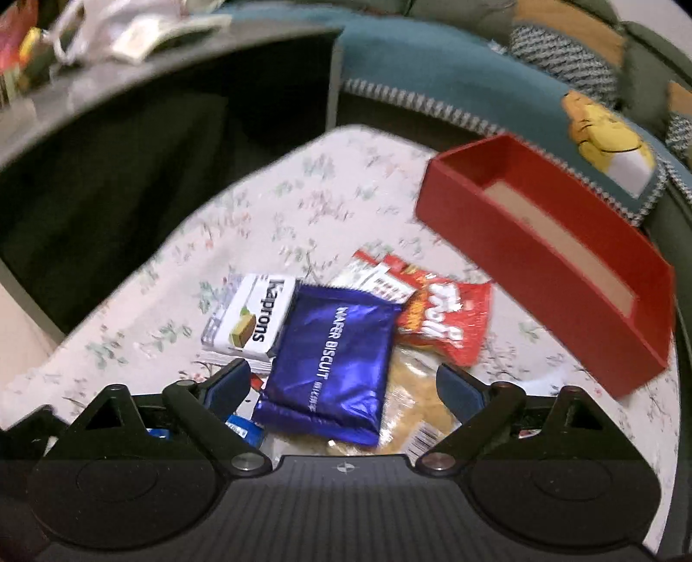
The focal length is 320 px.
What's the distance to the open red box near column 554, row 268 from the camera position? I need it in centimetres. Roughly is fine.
22 cm
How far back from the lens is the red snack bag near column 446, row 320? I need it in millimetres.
236 mm
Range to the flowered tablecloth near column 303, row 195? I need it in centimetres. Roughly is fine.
33 cm
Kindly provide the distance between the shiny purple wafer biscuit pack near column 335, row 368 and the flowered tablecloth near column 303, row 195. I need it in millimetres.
207 mm
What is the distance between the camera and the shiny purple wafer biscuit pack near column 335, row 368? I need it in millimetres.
188 mm
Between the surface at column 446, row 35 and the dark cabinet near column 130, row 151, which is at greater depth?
the surface at column 446, row 35
